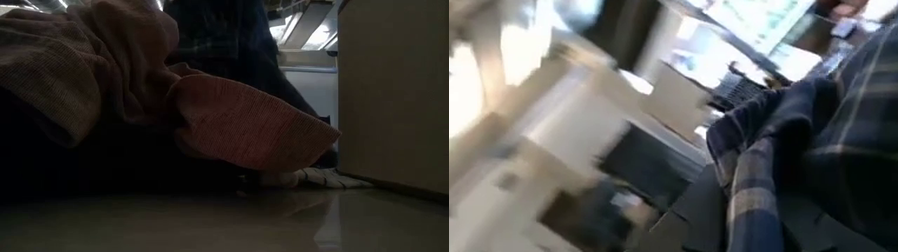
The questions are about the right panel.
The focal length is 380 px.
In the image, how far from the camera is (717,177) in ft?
0.308

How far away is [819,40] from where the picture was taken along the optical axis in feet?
7.705

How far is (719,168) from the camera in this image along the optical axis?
3.94 inches

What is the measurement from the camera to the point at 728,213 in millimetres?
76

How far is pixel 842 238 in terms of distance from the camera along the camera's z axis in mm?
62

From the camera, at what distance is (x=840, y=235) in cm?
6.3

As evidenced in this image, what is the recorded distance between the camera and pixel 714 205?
0.077m

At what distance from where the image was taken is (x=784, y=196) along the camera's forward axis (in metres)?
0.080
